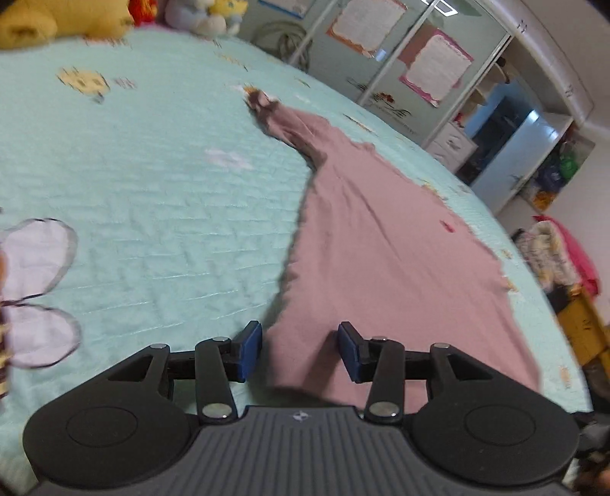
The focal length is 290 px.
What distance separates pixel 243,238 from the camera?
approx. 21.3 centimeters
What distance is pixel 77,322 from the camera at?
approx. 10.3 centimeters
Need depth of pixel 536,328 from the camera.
approx. 55.2 centimeters
